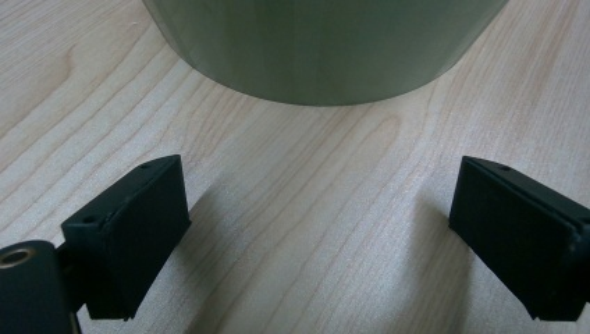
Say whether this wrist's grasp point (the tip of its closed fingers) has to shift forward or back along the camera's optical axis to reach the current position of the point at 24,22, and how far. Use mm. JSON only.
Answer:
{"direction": "forward", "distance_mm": 24}

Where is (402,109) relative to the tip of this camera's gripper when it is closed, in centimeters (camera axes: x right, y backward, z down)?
(3.2, -0.4, -3.0)

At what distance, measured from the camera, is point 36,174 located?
106mm

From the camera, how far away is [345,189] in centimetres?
10.3

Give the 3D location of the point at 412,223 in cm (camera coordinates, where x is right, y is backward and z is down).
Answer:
(3.8, -9.8, 1.8)

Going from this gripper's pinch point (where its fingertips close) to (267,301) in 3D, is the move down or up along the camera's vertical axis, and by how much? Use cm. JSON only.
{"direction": "down", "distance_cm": 3.2}

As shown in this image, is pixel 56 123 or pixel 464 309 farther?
pixel 56 123

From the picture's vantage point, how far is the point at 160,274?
0.300 ft

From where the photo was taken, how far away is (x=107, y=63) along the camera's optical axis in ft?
0.418

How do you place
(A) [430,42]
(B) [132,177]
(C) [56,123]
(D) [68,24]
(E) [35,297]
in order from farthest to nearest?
(D) [68,24] → (C) [56,123] → (A) [430,42] → (B) [132,177] → (E) [35,297]

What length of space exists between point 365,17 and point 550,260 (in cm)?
7.0

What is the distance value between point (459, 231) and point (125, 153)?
11.6 cm

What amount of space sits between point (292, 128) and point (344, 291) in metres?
0.059

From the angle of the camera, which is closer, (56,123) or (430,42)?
(430,42)

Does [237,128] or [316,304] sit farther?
[237,128]

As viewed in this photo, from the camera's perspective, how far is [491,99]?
0.120 m

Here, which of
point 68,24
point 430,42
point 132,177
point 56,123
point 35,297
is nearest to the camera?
point 35,297

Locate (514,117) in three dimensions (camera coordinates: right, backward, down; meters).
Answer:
(0.085, -0.116, -0.019)

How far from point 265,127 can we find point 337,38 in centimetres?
4.2

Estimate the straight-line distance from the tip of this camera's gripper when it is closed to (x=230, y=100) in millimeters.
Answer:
49

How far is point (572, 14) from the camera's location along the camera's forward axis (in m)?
0.141

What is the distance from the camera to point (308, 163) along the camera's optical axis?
0.107 meters

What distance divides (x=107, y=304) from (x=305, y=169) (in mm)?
68

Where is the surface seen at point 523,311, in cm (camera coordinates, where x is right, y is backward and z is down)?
(6.7, -8.7, 4.2)

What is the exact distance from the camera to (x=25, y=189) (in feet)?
0.339

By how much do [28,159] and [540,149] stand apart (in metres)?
0.187

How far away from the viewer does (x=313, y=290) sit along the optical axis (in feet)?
0.294
